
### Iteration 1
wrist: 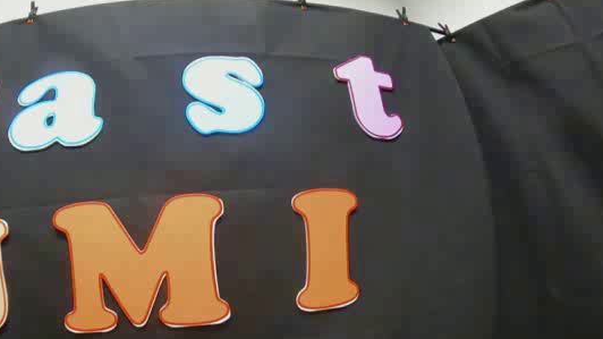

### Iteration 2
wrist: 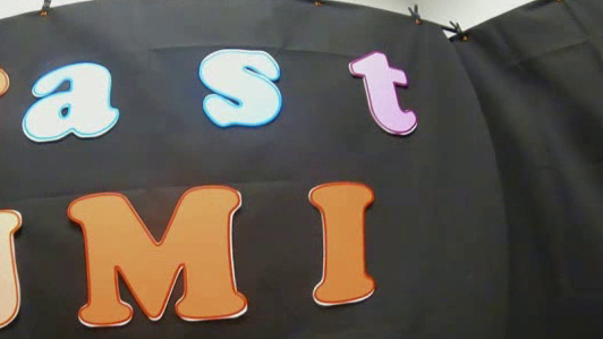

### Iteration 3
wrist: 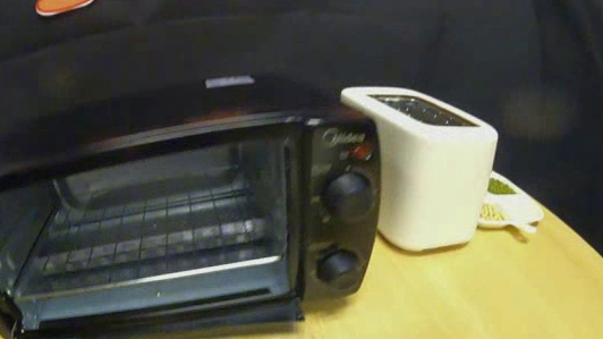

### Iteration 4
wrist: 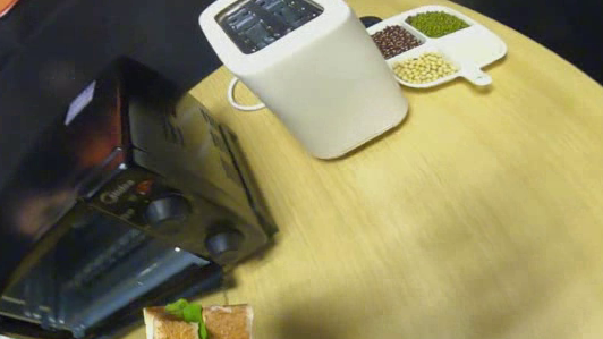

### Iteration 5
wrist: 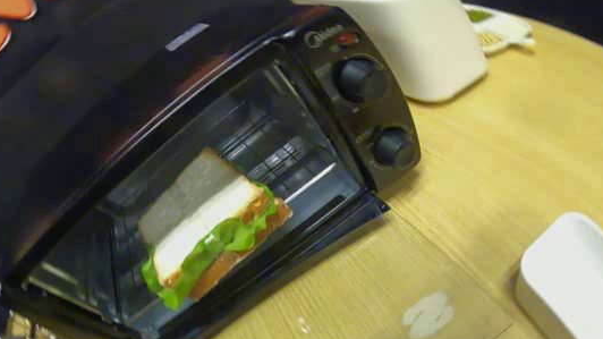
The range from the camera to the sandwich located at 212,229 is 23.3 cm.
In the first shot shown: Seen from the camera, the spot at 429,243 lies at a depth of 91.5 cm.
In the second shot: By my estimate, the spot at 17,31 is 71.2 cm from the camera.
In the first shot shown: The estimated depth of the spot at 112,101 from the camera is 74.3 cm.
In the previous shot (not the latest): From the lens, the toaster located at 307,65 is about 27.8 cm away.
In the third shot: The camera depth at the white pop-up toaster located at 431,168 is 35.0 cm.
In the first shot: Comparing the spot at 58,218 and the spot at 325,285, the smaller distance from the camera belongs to the spot at 58,218.
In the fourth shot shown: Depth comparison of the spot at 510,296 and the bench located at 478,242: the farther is the bench located at 478,242.
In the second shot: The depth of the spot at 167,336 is 61.8 cm.
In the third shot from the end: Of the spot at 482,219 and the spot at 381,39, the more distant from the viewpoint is the spot at 381,39.
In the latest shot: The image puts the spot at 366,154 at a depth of 27.4 cm.
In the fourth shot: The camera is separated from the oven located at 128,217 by 24.9 cm.
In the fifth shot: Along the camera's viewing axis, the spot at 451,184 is 31.8 cm out.
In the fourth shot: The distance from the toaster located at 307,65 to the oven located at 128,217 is 18.9 cm.
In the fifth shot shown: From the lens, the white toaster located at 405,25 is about 31.4 cm away.
